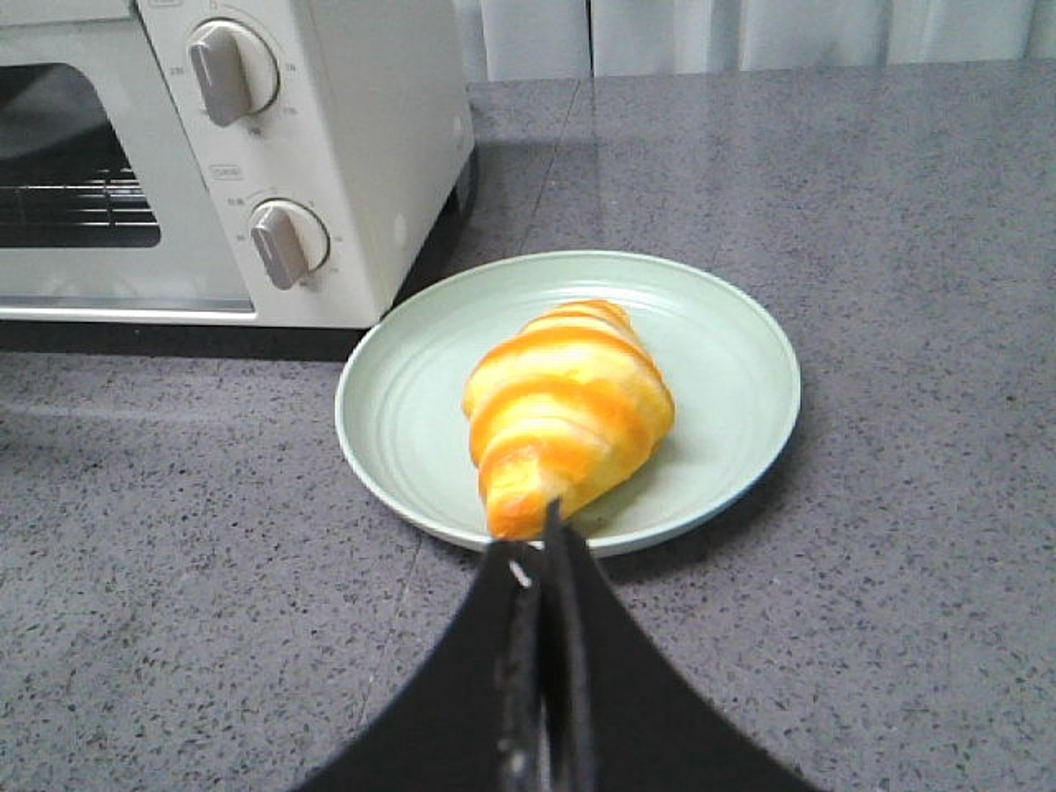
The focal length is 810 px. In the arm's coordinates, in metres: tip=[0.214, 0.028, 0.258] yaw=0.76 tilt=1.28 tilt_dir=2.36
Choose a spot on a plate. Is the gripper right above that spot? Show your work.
Plate: at (723, 355)
Spot straight below the gripper: below the picture
Offset right in the picture ≈ 0.073 m
Offset up in the picture ≈ 0.230 m
Picture right, in the arm's axes = (cos(yaw), sin(yaw)) = (cos(0.76), sin(0.76)) = (0.725, 0.689)
Picture up, in the arm's axes = (-sin(yaw), cos(yaw)) = (-0.689, 0.725)
Move = offset right · picture right + offset up · picture up = 0.073 · (0.725, 0.689) + 0.230 · (-0.689, 0.725) = (-0.106, 0.217) m
Target = tip + move = (0.214, 0.028) + (-0.106, 0.217) = (0.108, 0.245) m
Length of the move = √((-0.106)² + 0.217²) = 0.242 m
Lined up (within 0.02 m)? 0.242 ≥ 0.02, so no
